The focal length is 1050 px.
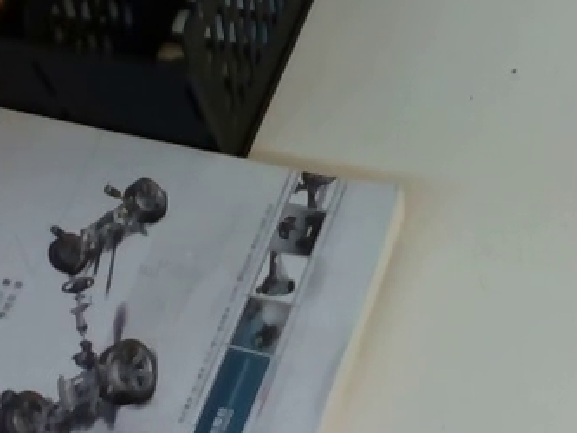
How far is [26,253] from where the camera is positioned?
507 millimetres

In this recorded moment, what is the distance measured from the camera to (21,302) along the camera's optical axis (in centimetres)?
49.3

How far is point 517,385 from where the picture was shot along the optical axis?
457mm

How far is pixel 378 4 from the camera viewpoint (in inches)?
23.32

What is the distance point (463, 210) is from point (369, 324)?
0.247 feet

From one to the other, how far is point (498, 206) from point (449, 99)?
7.1cm

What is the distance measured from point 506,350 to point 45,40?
26.3 centimetres

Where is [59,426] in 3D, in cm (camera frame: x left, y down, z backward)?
(9.9, 9.1, -45.5)

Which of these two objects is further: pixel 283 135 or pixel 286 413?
pixel 283 135

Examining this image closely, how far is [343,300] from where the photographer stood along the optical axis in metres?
0.462

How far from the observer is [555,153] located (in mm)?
519

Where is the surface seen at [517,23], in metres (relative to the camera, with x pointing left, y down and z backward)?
(-0.122, -0.103, -0.567)

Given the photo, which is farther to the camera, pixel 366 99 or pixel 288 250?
pixel 366 99

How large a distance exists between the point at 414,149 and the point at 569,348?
13.3 centimetres

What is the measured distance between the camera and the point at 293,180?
0.501 metres

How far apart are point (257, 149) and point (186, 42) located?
3.94 inches

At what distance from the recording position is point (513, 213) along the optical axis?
0.505 meters

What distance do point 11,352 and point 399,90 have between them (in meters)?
0.237

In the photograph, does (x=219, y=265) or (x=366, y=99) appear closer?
(x=219, y=265)

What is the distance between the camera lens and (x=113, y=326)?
0.477 metres

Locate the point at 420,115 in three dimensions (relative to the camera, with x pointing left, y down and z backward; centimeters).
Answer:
(-6.8, -5.2, -54.7)
